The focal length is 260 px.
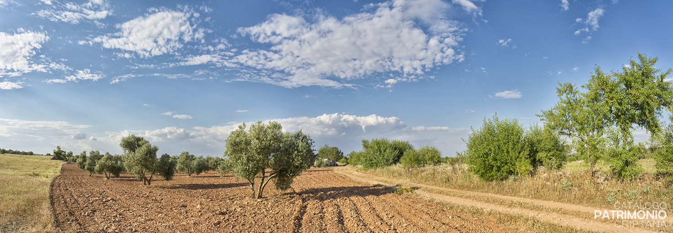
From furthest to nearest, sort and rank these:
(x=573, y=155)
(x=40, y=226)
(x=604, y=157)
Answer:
(x=573, y=155) → (x=604, y=157) → (x=40, y=226)

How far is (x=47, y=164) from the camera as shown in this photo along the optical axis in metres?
59.6

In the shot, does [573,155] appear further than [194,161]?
No

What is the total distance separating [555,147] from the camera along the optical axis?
1747cm

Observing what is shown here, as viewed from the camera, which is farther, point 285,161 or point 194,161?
point 194,161

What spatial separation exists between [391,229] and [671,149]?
14331mm

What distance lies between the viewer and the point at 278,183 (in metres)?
14.6

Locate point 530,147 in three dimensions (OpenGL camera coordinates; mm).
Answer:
(12836, -2021, -17328)

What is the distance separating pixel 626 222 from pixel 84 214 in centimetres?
2021

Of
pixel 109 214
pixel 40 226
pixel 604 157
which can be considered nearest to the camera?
pixel 40 226

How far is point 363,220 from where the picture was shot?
32.4 feet

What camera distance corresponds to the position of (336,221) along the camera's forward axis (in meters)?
9.74

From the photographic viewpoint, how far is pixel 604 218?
958 cm

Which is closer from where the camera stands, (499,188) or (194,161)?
(499,188)

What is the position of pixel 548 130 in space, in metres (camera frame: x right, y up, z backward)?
(14.44, -0.93, -17.86)

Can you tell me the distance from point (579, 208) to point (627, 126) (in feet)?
29.8

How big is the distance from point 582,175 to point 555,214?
23.1ft

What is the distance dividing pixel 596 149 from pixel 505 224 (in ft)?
33.1

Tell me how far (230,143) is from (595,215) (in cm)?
1606

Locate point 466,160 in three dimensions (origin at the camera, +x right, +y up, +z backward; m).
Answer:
(9.66, -3.26, -19.50)

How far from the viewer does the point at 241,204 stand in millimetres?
13117

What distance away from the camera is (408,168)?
27703 mm

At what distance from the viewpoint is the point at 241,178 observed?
13.9 meters
